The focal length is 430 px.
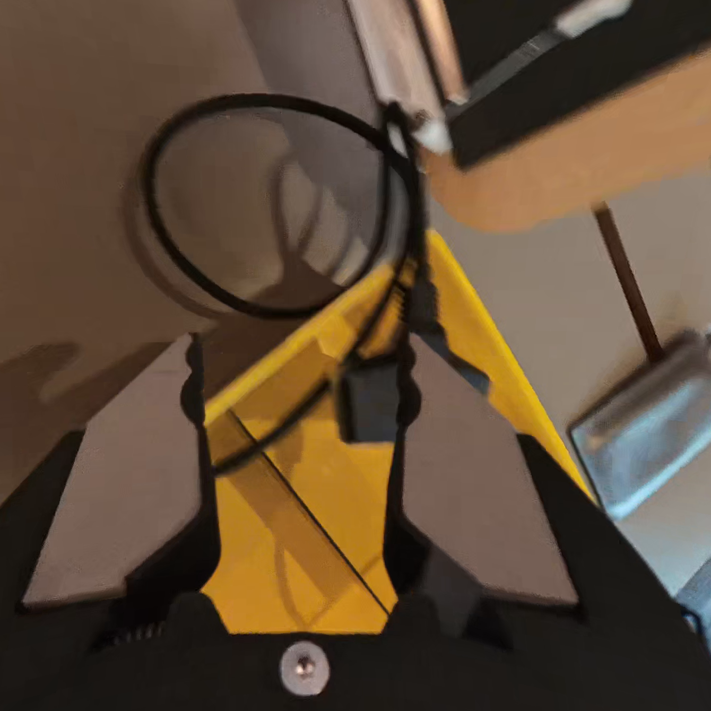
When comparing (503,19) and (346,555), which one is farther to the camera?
(346,555)

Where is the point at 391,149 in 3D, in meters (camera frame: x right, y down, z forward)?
(0.019, -0.126, 0.273)

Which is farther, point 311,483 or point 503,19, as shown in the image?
point 311,483

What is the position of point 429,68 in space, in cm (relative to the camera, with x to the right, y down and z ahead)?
(3.7, -15.6, 24.9)

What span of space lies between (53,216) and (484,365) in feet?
0.911

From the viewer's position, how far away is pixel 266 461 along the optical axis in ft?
0.978

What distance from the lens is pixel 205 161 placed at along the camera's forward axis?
28.3cm

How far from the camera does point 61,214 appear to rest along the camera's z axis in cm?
24.4

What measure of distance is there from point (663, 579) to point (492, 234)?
41.3 cm

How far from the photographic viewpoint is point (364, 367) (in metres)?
0.197

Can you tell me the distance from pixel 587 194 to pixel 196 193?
0.230m

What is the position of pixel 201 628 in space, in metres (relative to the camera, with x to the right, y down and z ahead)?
(-0.021, 0.036, 0.053)

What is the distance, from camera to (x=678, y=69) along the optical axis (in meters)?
0.212

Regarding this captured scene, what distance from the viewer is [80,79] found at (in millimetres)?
250

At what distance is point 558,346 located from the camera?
42.3 centimetres

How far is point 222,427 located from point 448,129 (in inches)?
9.04

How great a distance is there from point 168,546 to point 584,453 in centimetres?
44.4

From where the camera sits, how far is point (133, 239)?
10.34 inches

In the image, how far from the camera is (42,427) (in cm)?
23.8

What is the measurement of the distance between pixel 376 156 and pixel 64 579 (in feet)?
1.124
